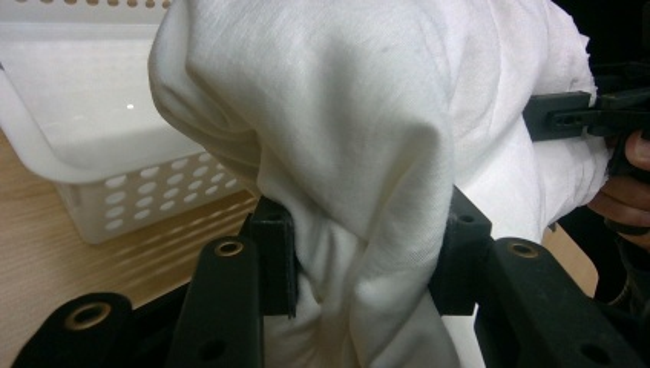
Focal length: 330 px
How far off is the point at (459, 40) from whoever took this picture?
=> 9.2 centimeters
Tell me how far into the scene the point at (201, 43) sits, measured from the camera.
=> 7.2 centimeters
Give me the depth of the point at (382, 353).
=> 7.7 centimeters
How far would I have to move to get from the point at (391, 305) to the point at (459, 40) in a straight line?
=> 7.3 centimeters
Compare the depth of the point at (160, 141) and the point at (391, 305). Which is farther?
=> the point at (160, 141)
distance from camera to the point at (52, 131)?
=> 21.5 centimeters
